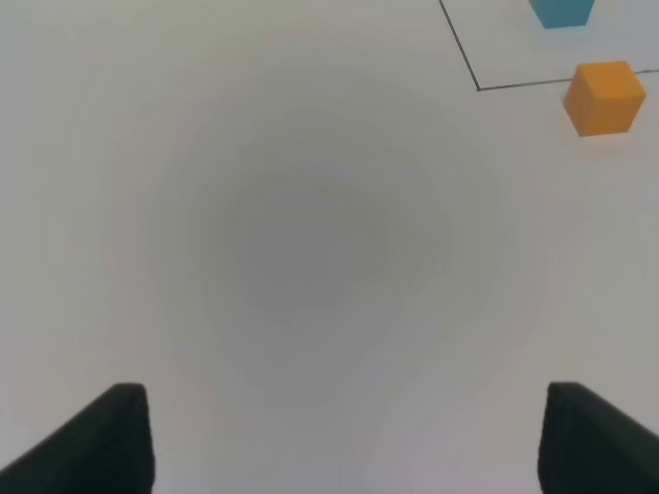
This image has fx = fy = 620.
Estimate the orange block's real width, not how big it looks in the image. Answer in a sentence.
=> The physical width of the orange block comes out to 60 mm.
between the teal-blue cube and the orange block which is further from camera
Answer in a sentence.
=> Between the teal-blue cube and the orange block, the one lying at greater depth is the teal-blue cube.
